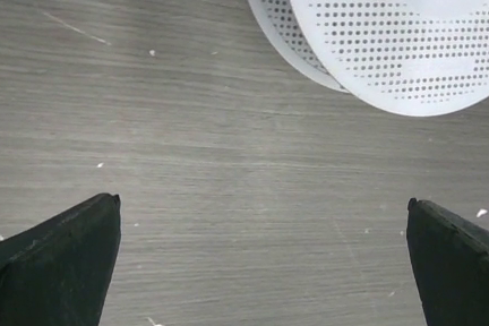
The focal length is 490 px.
[request] From the tips of the fingers, how far forward along the approach axis is the white perforated plastic reel near x=428, y=25? Answer in centimeters.
[reply] 14.0 centimetres
[request] Sideways move to line up with the white perforated plastic reel near x=428, y=25, please. Answer in centimeters.
[reply] right: 8.9 centimetres
